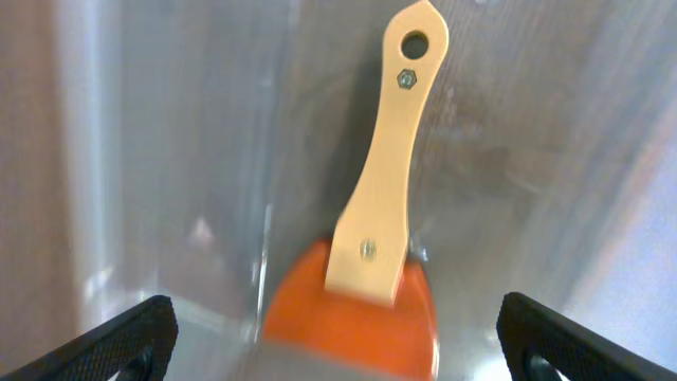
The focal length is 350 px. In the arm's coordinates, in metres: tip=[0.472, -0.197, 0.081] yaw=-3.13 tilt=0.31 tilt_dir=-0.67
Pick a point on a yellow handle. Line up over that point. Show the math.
Yellow handle: pixel (370, 243)
Going straight down, the gripper lands at: (371, 232)
Error right in the image ≈ 0.000 m
Error up in the image ≈ -0.005 m
Image right, in the arm's axes = (cos(yaw), sin(yaw)) = (cos(-3.13), sin(-3.13)) = (-1.000, -0.012)
Image up, in the arm's axes = (-sin(yaw), cos(yaw)) = (0.012, -1.000)
Move = error right · image right + error up · image up = 0.000 · (-1.000, -0.012) + (-0.005) · (0.012, -1.000) = (0.000, 0.005) m
Target = tip + move = (0.472, -0.197) + (0.000, 0.005) = (0.472, -0.192) m
Distance to move = √(0.000² + 0.005²) = 0.005 m
Lined up already (within 0.02 m)? 0.005 < 0.02, so yes
